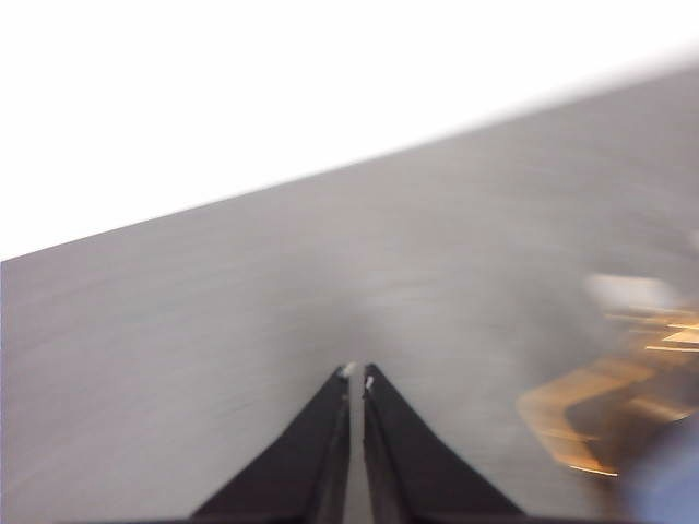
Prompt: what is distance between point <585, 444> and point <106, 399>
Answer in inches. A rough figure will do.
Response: 16 inches

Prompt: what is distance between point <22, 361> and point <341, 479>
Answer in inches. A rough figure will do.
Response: 20 inches

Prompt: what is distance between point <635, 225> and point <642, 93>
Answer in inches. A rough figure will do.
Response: 11 inches

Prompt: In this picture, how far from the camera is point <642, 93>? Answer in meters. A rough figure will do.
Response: 0.69 meters

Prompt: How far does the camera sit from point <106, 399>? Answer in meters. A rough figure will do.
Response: 0.45 meters

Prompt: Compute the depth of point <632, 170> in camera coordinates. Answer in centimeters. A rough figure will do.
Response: 59 centimeters

